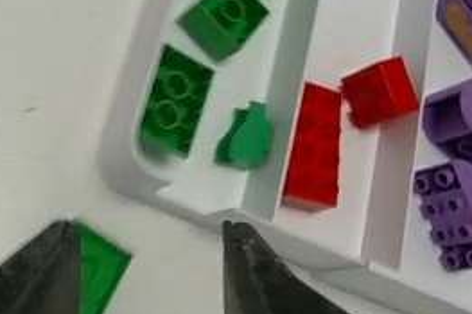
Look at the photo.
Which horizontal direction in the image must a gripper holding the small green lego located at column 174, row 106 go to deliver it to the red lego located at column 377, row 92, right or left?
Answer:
right
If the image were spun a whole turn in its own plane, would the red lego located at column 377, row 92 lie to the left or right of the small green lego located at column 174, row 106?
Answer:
right
